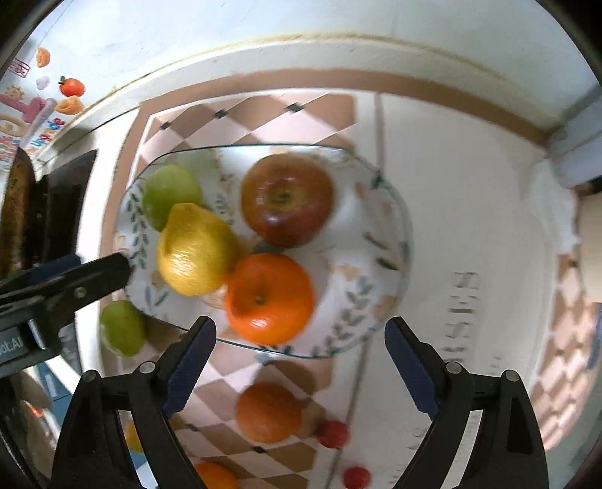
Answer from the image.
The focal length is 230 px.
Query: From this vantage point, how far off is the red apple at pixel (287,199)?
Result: ~12.9 cm
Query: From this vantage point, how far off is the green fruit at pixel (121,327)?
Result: ~17.1 cm
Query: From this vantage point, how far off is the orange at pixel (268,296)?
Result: ~13.4 cm
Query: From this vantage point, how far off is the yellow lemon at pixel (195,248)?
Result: ~13.5 cm
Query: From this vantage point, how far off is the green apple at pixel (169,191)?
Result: ~15.2 cm
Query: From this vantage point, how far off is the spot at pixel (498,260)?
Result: ~16.2 cm
